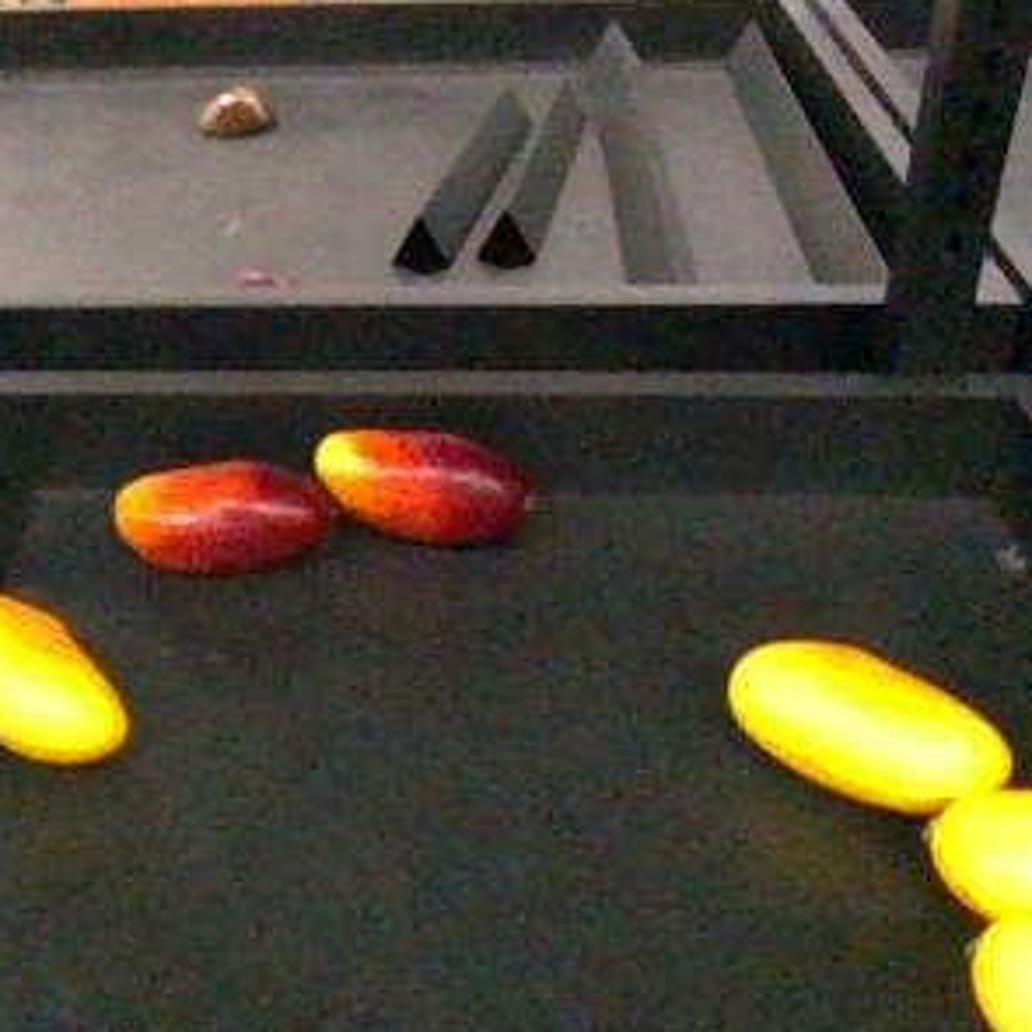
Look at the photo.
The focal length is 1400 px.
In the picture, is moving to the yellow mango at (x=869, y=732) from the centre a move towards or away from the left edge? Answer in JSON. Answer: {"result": "away from"}
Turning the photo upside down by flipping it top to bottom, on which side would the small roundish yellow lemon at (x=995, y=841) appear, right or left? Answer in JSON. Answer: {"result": "right"}
